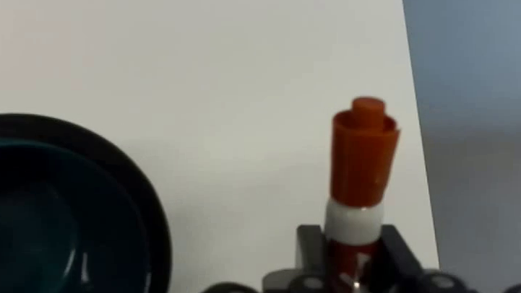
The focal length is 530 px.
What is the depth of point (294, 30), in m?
0.346
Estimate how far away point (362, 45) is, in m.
0.381
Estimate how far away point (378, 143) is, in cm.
14.2
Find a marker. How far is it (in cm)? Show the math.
Location: (364, 141)
Endpoints: (327, 203), (383, 213)
Size in pixels = √((383 − 327)² + (213 − 203)²) = 57 px
Physical size ≈ 1.6 cm
Distance = focal length × physical size ÷ size in pixels = 530 × 1.6 ÷ 57 = 14.9 cm
